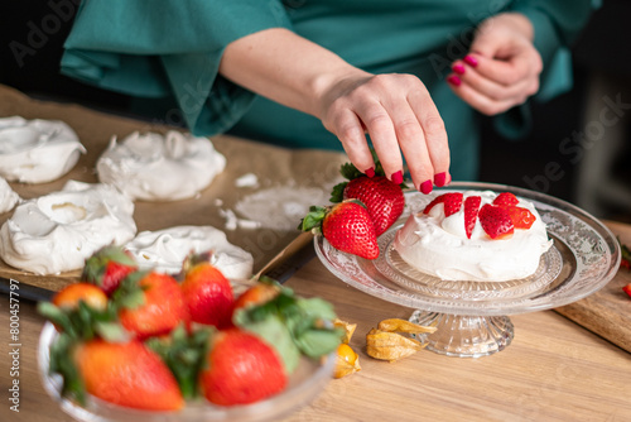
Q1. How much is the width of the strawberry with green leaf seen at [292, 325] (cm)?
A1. 3.9 cm.

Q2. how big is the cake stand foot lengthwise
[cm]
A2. 7.2 cm.

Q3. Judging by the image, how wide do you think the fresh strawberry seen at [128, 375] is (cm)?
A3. 3.3 cm.

